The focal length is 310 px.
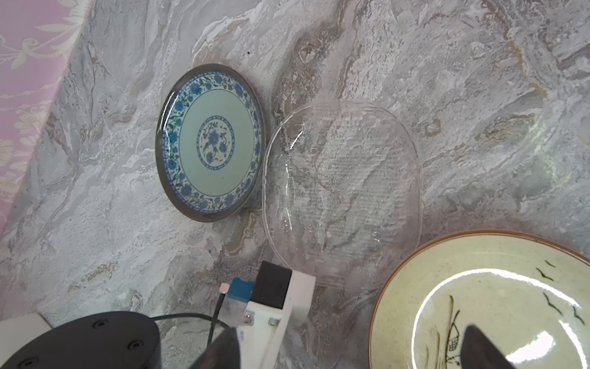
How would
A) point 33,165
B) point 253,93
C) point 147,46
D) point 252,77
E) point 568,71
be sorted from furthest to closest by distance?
point 33,165, point 147,46, point 252,77, point 253,93, point 568,71

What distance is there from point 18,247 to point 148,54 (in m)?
0.399

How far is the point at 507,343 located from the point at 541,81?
17.5 cm

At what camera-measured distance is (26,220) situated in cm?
58.0

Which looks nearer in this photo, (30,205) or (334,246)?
(334,246)

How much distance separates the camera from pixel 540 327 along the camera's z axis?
192 mm

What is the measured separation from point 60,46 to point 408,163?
1.798 feet

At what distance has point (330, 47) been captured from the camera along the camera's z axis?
27.6 cm

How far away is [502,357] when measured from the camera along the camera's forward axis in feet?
0.239

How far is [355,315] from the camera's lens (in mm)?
270

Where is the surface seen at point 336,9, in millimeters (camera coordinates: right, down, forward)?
(38, -148, 271)

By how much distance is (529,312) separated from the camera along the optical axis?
19.5 cm

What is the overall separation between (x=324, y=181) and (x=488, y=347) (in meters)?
0.212

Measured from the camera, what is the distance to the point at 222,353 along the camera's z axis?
9.0 centimetres

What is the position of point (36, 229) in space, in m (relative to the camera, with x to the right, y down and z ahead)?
(-0.392, 0.062, 0.564)

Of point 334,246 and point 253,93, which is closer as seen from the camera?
point 334,246

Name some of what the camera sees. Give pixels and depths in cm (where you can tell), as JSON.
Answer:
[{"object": "blue-patterned plate", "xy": [213, 143], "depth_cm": 35.3}, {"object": "cream plate", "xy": [526, 330], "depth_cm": 19.7}, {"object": "clear glass plate", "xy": [342, 189]}]

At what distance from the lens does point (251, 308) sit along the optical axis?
22.8cm
